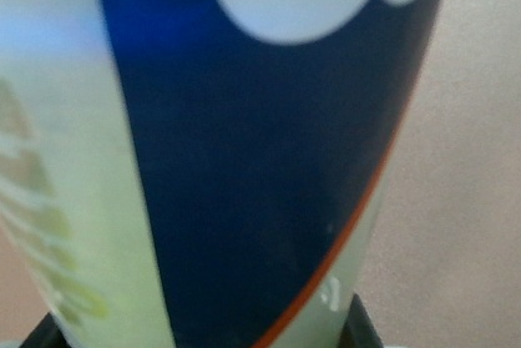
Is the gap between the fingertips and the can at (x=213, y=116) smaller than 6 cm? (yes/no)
No
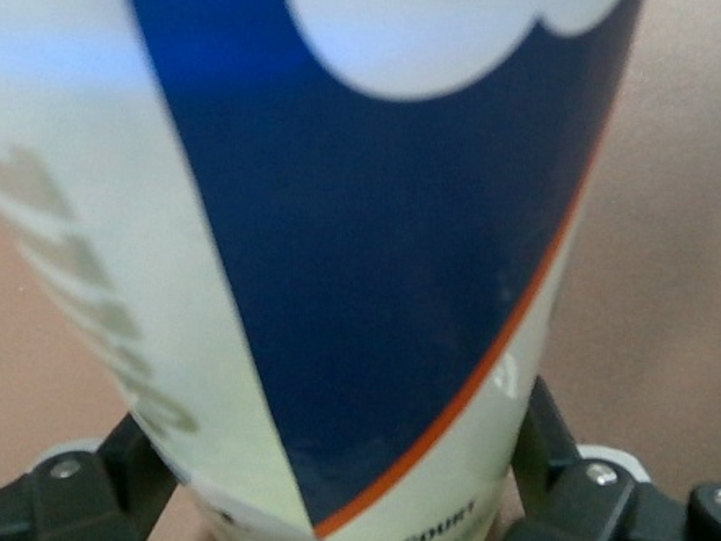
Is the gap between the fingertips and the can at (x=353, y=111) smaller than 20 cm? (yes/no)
Yes
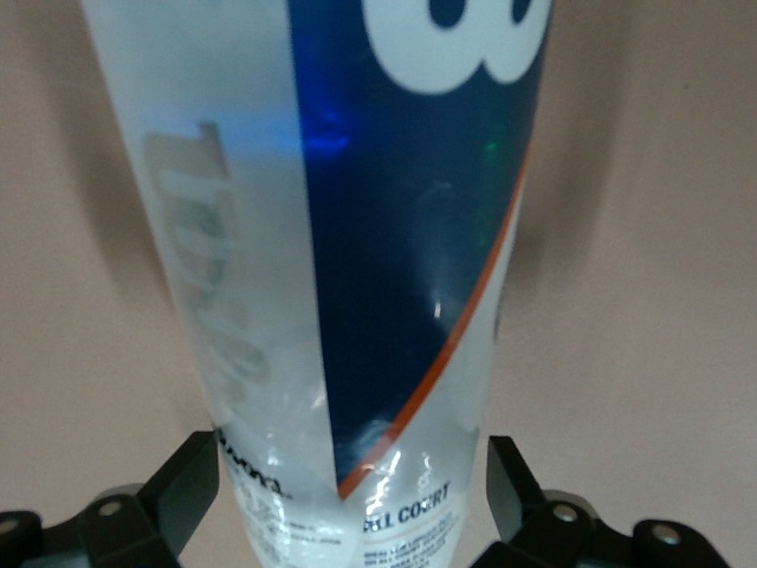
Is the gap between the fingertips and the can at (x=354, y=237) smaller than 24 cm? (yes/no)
Yes
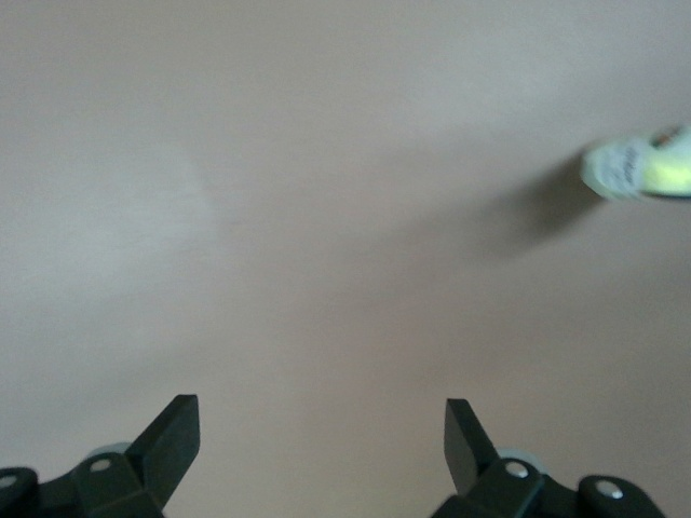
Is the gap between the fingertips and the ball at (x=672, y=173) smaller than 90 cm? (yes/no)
Yes
